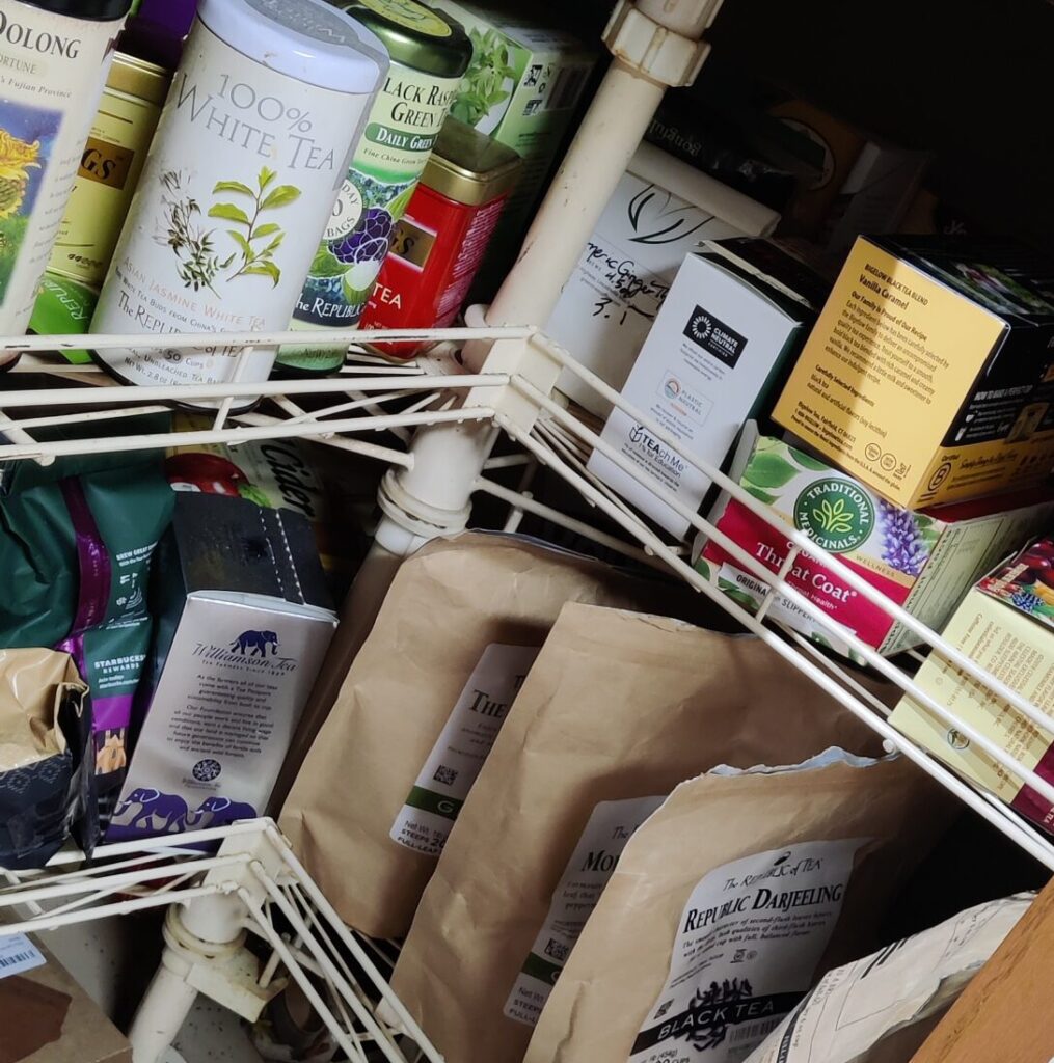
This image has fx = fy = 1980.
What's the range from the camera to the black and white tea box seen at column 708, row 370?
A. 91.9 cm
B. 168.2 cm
A.

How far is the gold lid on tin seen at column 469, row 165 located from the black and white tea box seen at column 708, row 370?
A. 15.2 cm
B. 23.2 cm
A.

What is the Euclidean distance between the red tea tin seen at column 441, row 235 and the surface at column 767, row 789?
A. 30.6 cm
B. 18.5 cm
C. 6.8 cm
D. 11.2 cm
A.

